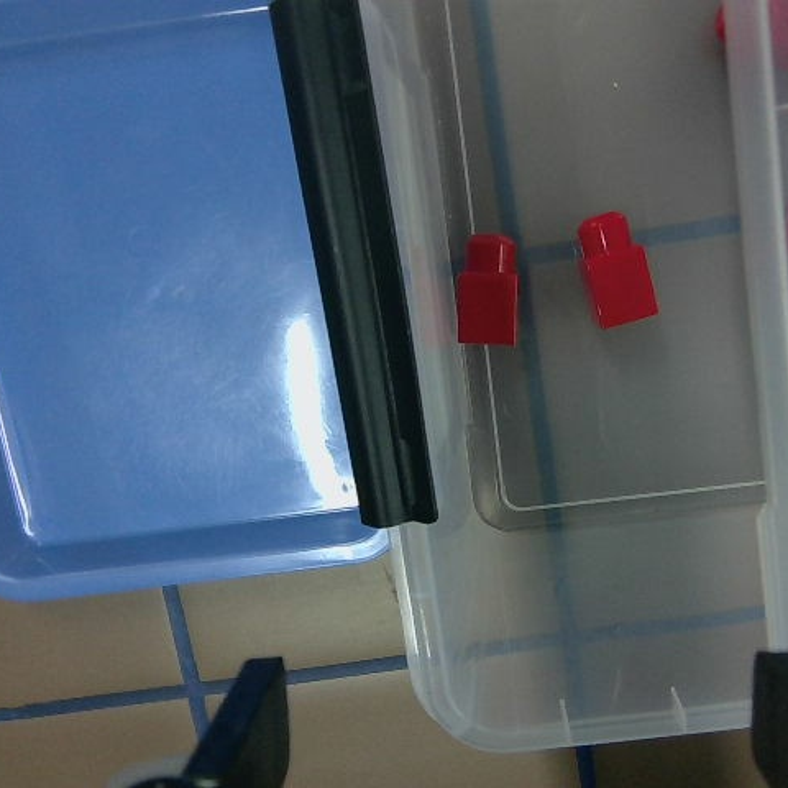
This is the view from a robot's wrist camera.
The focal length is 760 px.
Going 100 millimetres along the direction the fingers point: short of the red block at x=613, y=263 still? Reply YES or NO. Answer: YES.
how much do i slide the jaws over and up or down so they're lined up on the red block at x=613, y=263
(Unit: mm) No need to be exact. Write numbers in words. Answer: Sixty-six millimetres right; ninety-nine millimetres up.
